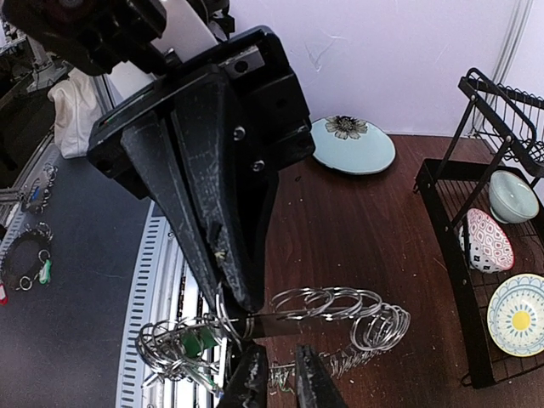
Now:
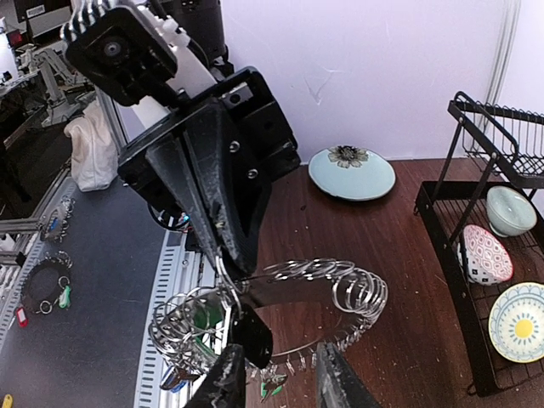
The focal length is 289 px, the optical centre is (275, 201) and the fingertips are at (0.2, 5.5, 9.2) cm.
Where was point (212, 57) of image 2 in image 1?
[212, 9]
